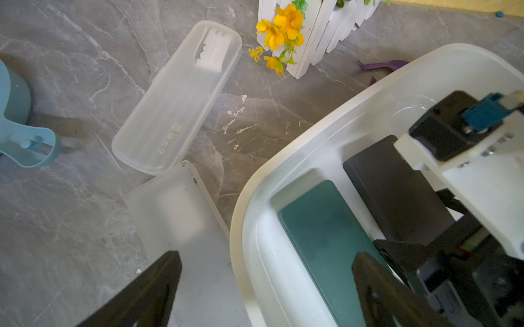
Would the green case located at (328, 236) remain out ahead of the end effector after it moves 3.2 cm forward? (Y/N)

Y.

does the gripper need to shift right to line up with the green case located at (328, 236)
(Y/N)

Y.

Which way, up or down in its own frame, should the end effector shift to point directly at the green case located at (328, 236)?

Down.

